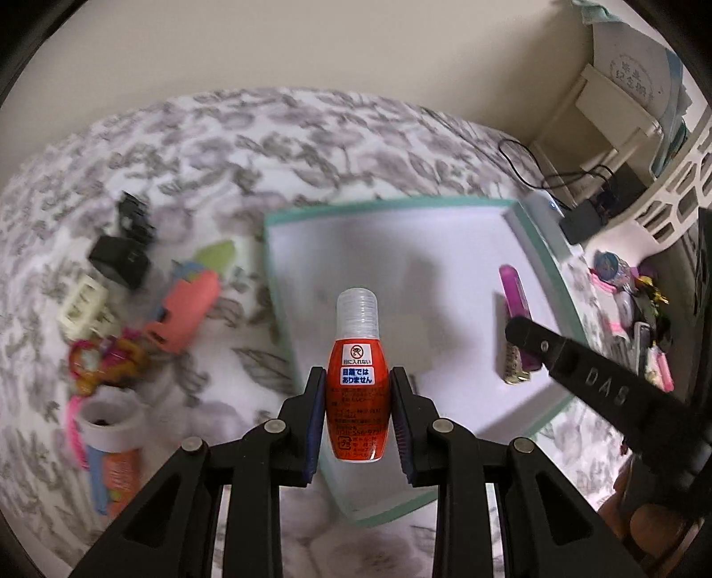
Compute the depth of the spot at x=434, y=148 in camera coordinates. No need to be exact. The depth is 324 millimetres.
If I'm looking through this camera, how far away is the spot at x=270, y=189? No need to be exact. Somewhere near 239 millimetres.
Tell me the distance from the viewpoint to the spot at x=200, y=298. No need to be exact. Roughly 172 millimetres.
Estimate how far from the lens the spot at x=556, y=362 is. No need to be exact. Estimated at 85 millimetres.
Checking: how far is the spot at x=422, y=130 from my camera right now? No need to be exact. Estimated at 338 millimetres.
